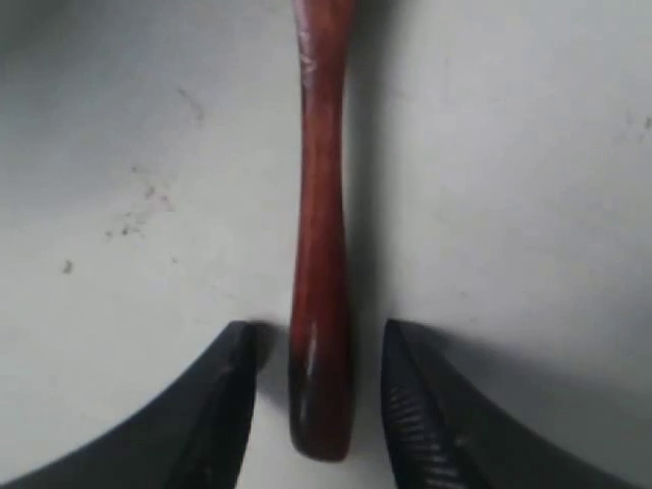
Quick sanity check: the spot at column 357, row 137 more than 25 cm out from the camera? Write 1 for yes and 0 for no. 0
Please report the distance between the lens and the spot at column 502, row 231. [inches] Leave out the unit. 4.4
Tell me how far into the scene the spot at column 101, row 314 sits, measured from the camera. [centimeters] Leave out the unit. 12.9
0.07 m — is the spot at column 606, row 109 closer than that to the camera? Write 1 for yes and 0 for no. 0
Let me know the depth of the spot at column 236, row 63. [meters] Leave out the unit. 0.105
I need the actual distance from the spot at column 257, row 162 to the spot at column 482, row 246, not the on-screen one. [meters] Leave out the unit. 0.054
